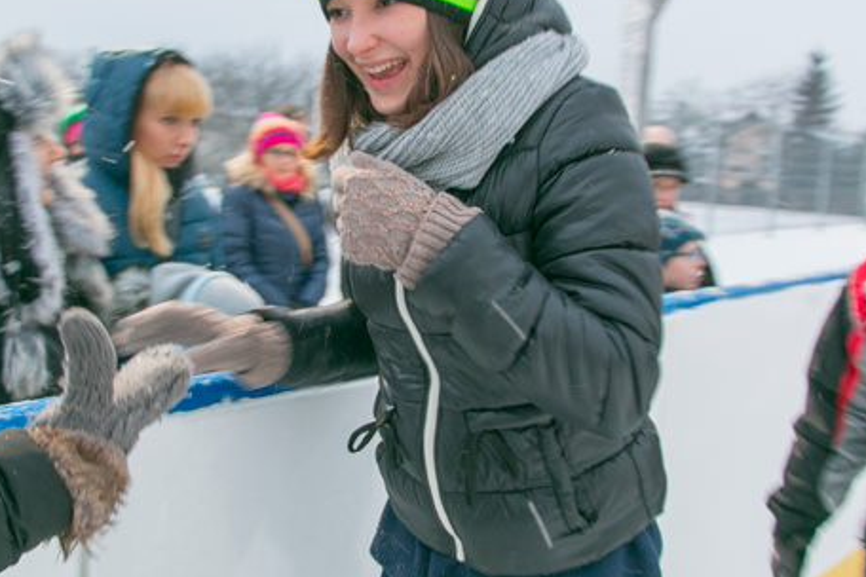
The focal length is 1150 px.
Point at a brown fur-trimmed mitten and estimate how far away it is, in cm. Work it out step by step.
Pixel: (103, 418)
Edges: (67, 553), (105, 329)
Apparent span = sqrt((105 - 67)^2 + (553 - 329)^2) = 227 px
True span ≈ 21.5 cm
Depth = focal length * true span / apparent span = 1150 * 21.5 / 227 = 108.9 cm
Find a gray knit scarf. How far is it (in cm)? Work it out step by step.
Pixel: (479, 114)
Edges: (399, 166), (583, 46)
Apparent span = sqrt((583 - 399)^2 + (166 - 46)^2) = 220 px
True span ≈ 23.8 cm
Depth = focal length * true span / apparent span = 1150 * 23.8 / 220 = 124.4 cm
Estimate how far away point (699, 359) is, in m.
2.493
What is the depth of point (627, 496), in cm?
135.3
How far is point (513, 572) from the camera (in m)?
1.321
